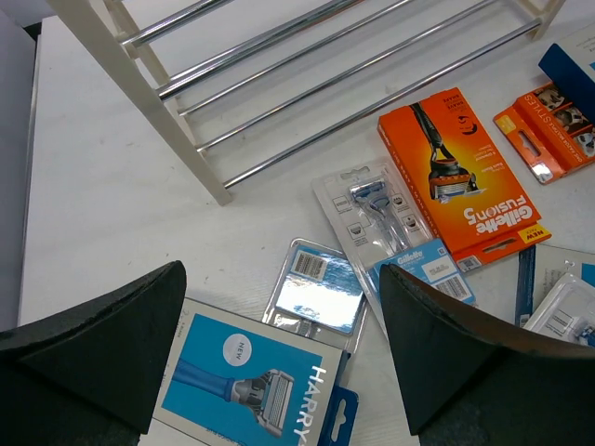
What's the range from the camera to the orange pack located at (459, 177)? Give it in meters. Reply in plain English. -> In camera coordinates, the orange pack located at (459, 177) has a depth of 0.386 meters.
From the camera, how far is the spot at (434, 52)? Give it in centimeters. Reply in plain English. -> The spot at (434, 52) lies at roughly 46.4 centimeters from the camera.
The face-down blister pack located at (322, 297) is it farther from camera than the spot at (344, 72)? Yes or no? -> No.
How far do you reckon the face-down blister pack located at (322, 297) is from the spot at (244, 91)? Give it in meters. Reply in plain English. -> The Euclidean distance from the face-down blister pack located at (322, 297) to the spot at (244, 91) measures 0.289 meters.
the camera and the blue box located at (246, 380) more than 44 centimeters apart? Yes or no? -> No.
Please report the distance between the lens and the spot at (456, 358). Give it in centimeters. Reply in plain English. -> In this image, the depth of the spot at (456, 358) is roughly 8.1 centimeters.
